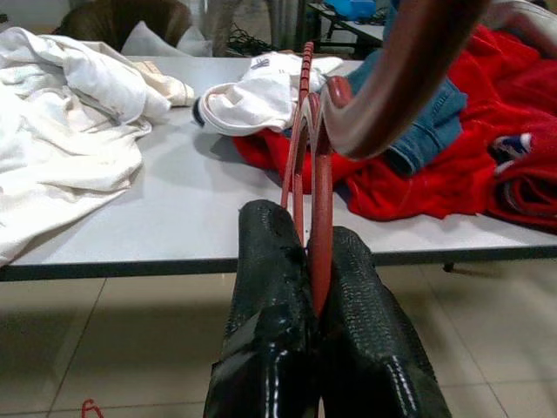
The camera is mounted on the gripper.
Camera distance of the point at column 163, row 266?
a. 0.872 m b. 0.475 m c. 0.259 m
c
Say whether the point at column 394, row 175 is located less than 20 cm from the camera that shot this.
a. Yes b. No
b
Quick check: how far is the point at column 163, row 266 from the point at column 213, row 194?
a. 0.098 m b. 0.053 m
a
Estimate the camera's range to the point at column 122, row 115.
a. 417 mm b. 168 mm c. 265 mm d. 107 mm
a
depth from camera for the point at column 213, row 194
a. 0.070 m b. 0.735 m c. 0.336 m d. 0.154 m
c
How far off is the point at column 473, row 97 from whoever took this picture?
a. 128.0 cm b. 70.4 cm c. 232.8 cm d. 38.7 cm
d
